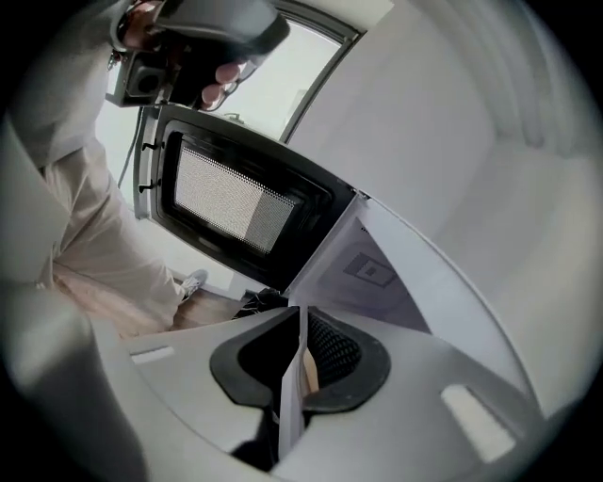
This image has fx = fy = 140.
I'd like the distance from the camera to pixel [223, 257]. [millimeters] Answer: Along the camera's viewing axis, pixel [223, 257] is 267 millimeters out.
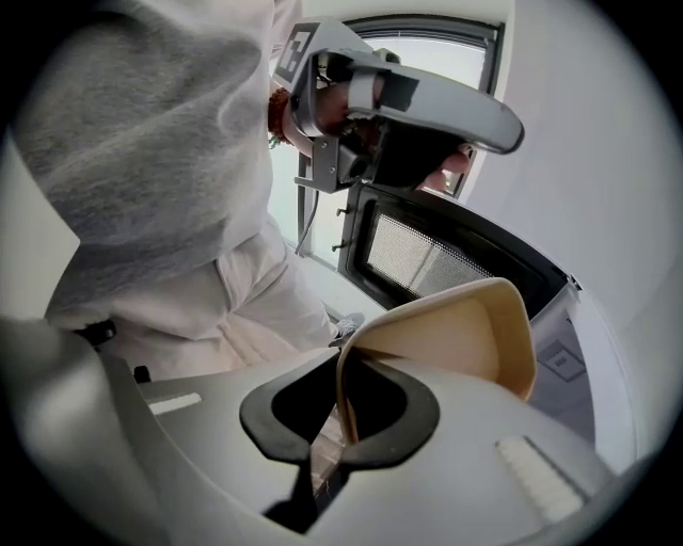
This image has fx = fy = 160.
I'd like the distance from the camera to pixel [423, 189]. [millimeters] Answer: Along the camera's viewing axis, pixel [423, 189] is 189 millimeters out.
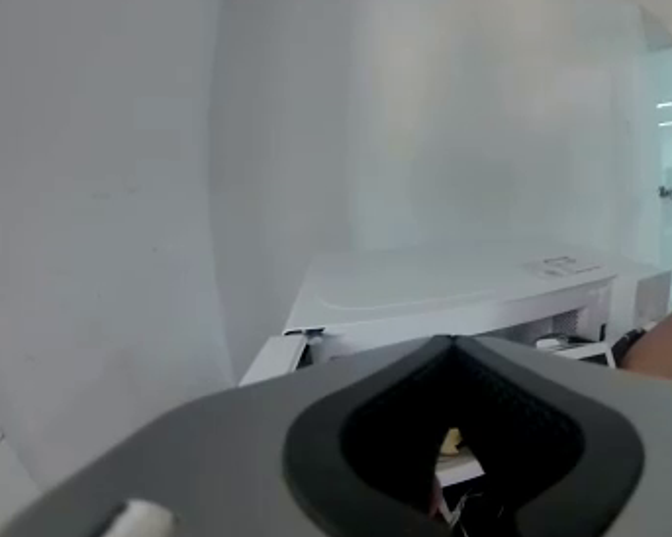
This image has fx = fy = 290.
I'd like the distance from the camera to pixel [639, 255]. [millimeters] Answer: Along the camera's viewing axis, pixel [639, 255] is 1211 millimeters out.
